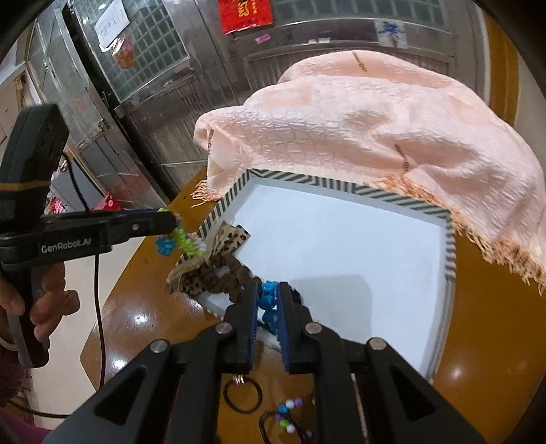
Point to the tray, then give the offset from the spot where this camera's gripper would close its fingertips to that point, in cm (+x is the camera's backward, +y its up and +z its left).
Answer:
(341, 191), offset (-15.8, 9.7, -11.3)

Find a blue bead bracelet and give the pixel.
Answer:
[267,302]

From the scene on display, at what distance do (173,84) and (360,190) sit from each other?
0.85 metres

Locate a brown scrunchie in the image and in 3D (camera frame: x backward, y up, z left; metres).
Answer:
(232, 273), at (-0.254, -0.050, 0.039)

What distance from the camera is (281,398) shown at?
6.69 inches

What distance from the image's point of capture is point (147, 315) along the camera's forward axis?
27.9 cm

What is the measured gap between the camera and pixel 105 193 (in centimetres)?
216.0

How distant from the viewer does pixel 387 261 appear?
8.82 inches

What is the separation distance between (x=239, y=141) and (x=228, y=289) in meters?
0.31

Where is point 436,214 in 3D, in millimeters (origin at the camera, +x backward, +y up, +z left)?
(-213, 26, -237)

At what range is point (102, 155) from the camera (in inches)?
54.98

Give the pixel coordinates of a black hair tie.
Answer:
(243, 396)

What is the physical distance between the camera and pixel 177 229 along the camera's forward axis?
17.8 cm

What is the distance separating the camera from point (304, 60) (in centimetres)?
40.5

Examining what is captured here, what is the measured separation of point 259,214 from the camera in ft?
1.08

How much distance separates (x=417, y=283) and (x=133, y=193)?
6.885 feet

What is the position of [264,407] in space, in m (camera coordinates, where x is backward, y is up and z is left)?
(-0.166, -0.187, -0.001)

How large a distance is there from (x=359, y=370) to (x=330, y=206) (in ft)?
0.86

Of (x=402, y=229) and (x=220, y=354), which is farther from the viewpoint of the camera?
(x=402, y=229)

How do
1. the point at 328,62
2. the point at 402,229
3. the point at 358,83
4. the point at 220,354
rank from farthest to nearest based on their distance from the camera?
the point at 328,62 > the point at 358,83 > the point at 402,229 > the point at 220,354

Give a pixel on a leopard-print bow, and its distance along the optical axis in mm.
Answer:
[218,253], 278 mm

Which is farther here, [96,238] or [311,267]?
[311,267]
